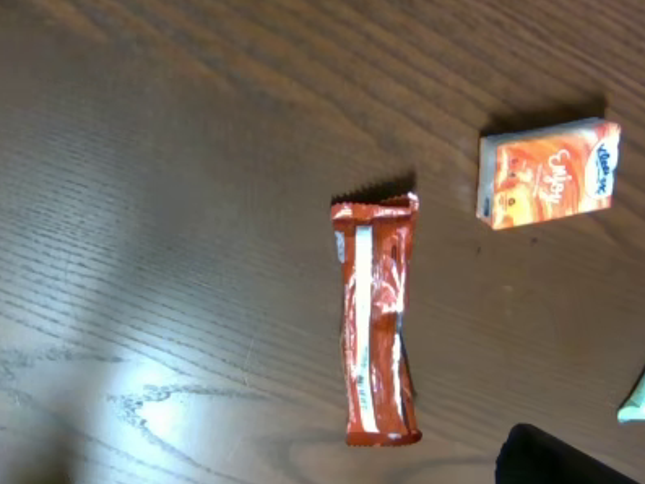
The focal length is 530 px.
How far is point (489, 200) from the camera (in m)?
0.312
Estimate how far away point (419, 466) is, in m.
0.404
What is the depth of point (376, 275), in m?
0.324
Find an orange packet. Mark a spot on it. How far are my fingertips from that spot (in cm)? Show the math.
Where the fingertips would meet: at (238, 454), depth ≈ 9.5 cm
Orange packet: at (549, 166), depth ≈ 29.6 cm
Ahead = object depth − fingertip depth = 29.6 − 9.5 = 20.1 cm
Right of the fingertips ≈ 17.4 cm
Down from the fingertips ≈ -9.1 cm
Straight-line distance = √(ahead² + right² + down²) = √(20.1² + 17.4² + (-9.1)²) = 28.1 cm
